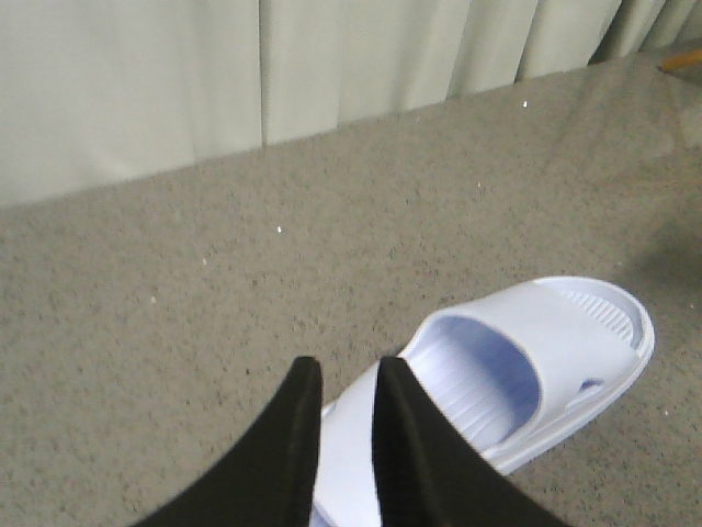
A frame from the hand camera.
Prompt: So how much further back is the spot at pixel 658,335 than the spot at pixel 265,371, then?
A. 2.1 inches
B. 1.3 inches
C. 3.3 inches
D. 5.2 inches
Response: C.

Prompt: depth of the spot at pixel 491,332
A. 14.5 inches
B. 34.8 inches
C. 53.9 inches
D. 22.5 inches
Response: A.

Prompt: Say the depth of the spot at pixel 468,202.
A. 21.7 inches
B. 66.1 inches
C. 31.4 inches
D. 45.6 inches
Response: A.

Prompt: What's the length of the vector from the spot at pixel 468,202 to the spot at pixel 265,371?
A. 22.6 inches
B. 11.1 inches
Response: B.

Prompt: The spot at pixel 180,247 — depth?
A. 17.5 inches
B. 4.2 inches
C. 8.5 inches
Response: A.

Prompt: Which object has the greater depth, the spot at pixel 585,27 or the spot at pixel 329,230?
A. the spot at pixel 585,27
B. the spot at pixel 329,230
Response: A.

